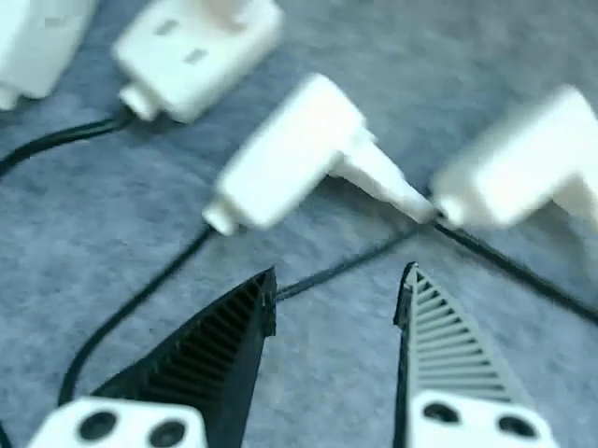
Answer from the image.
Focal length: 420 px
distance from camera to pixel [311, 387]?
About 154 mm.

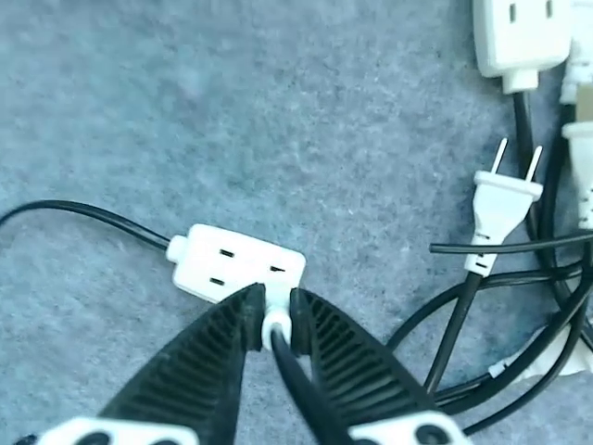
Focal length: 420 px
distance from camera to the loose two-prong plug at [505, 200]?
About 158 mm.

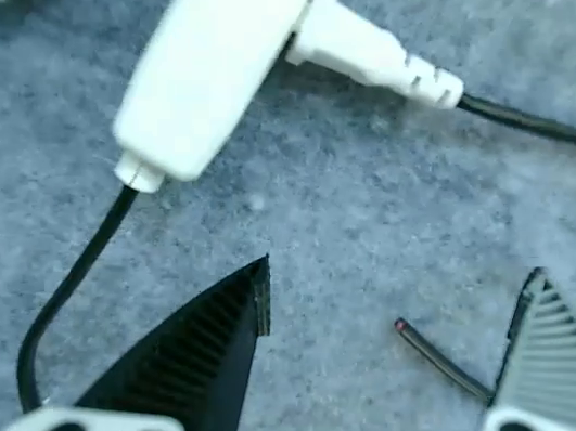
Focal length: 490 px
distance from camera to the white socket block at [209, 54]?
About 92 mm.

